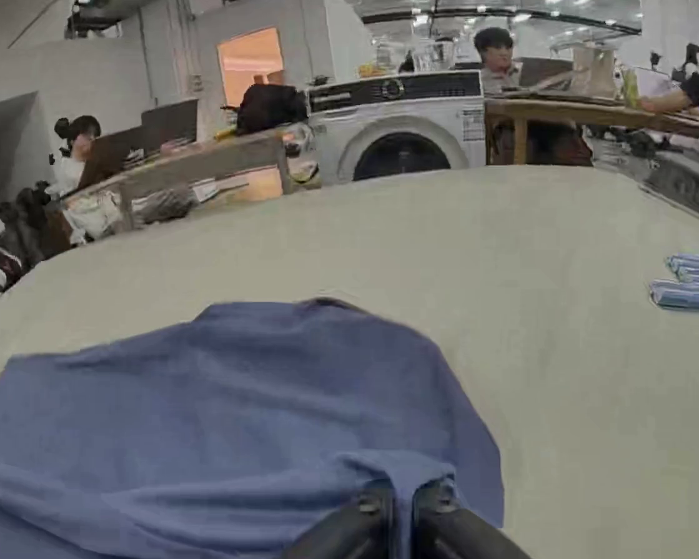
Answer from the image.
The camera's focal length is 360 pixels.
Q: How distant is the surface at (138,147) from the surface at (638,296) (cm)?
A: roughly 169.0 centimetres
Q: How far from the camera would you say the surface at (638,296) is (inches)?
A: roughly 11.3 inches
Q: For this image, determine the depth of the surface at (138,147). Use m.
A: roughly 1.314 metres
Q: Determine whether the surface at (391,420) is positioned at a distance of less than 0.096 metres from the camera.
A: no
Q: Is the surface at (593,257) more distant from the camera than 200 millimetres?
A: yes
